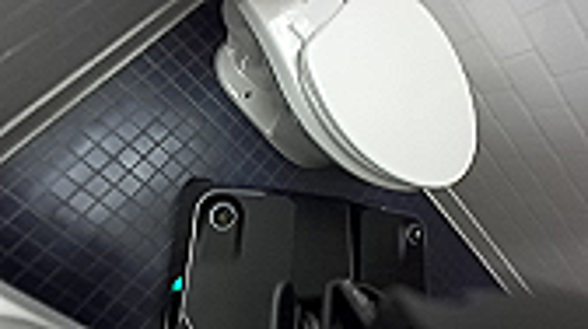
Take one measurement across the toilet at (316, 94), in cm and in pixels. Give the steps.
Real size ~ 64.9 cm
Edges: (229, 94), (467, 94)
Apparent size = 467 - 229 = 238 px
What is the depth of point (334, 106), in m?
0.581
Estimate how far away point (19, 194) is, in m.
0.766
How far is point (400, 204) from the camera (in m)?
1.241
